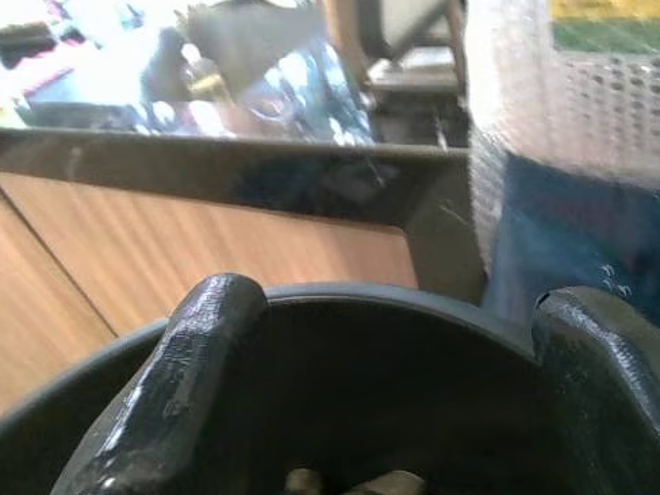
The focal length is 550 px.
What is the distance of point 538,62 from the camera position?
239mm

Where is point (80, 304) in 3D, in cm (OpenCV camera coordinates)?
(-51.4, 11.9, 115.5)

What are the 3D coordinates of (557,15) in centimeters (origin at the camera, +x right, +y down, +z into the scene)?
(9.2, -9.4, 21.8)

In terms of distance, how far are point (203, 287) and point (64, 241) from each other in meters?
1.049

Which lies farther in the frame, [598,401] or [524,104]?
[524,104]

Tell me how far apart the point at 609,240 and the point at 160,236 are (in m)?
0.689

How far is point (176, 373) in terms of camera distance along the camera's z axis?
0.224 feet

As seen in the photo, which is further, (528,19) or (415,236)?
(415,236)

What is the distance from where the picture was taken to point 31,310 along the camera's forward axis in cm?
115.3

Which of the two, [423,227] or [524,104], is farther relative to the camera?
[423,227]

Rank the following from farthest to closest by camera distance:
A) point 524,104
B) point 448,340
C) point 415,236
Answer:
point 415,236, point 524,104, point 448,340

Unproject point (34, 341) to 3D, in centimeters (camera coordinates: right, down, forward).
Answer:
(-61.4, 19.6, 116.7)

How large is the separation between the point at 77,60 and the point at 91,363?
98.8cm

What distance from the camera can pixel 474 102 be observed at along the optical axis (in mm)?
313

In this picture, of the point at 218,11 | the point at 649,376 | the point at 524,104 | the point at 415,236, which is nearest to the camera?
the point at 649,376

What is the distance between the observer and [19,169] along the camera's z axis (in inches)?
37.74

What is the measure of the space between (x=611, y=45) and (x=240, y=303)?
0.198 m

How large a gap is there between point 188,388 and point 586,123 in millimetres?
235

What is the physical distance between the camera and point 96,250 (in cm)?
97.7

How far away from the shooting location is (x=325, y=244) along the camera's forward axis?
0.612 m

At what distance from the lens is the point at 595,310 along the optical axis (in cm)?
8.2

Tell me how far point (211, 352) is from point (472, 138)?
0.323m

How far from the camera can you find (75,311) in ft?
3.804
